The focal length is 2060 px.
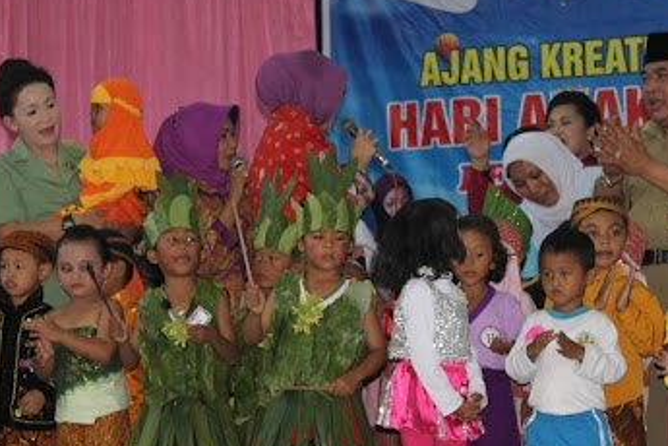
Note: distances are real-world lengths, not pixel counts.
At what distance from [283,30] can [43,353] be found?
14.1 ft

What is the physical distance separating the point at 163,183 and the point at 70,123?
391 centimetres

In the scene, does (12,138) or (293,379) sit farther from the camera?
(12,138)

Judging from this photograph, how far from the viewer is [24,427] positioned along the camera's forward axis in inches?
243

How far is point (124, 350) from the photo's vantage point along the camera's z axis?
19.8ft

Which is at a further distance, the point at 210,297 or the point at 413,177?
the point at 413,177

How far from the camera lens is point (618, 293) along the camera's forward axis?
6094 mm

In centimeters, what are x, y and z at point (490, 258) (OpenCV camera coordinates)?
(46, 11, 605)

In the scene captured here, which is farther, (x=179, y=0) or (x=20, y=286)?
(x=179, y=0)

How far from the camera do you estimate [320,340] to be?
5.78 m

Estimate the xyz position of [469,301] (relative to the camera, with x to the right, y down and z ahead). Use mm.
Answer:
(399, 231, 6068)

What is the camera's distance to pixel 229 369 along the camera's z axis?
602cm

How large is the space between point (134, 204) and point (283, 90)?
0.63 metres

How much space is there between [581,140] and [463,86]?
241 centimetres

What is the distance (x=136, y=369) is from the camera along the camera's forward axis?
6.37 m

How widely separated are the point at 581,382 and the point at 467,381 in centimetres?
32

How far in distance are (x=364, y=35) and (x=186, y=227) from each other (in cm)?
417

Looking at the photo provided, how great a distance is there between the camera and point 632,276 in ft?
20.1

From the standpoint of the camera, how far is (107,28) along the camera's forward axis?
9975 mm

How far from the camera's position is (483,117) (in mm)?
9834

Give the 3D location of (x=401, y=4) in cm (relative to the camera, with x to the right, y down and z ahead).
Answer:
(33, -105, 997)
